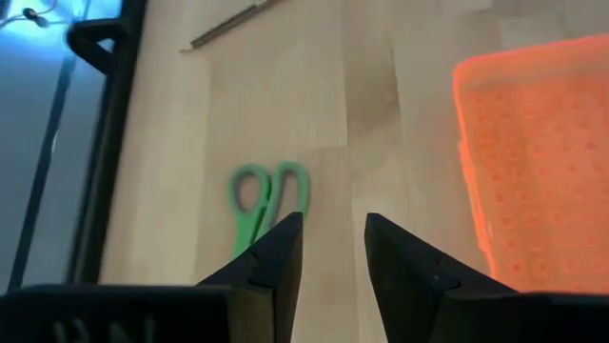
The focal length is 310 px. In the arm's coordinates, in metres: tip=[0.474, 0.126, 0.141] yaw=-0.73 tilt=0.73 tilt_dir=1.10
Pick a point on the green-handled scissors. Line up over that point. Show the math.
Green-handled scissors: pixel (257, 218)
Where the gripper would land: (362, 261)
Offset right in the image ≈ -0.088 m
Offset up in the image ≈ 0.038 m
Image right, in the arm's axes = (cos(yaw), sin(yaw)) = (cos(-0.73), sin(-0.73)) = (0.745, -0.667)
Image up, in the arm's axes = (-sin(yaw), cos(yaw)) = (0.667, 0.745)
Move = offset right · image right + offset up · image up = -0.088 · (0.745, -0.667) + 0.038 · (0.667, 0.745) = (-0.040, 0.087) m
Goal = tip + move = (0.474, 0.126) + (-0.040, 0.087) = (0.434, 0.213) m
Length of the move = √((-0.040)² + 0.087²) = 0.096 m
Lined up already (within 0.02 m)? 0.096 ≥ 0.02, so no
